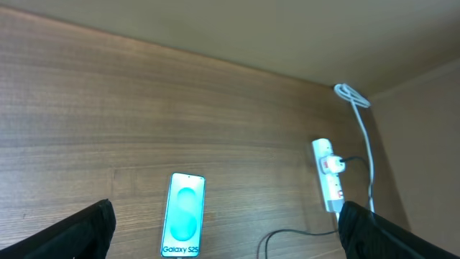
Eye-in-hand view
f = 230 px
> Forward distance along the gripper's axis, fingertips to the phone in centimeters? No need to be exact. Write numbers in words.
Twenty-three centimetres
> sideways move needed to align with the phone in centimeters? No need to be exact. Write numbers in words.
Left by nine centimetres
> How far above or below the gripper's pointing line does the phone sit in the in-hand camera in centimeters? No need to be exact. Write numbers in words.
Down by twenty-seven centimetres
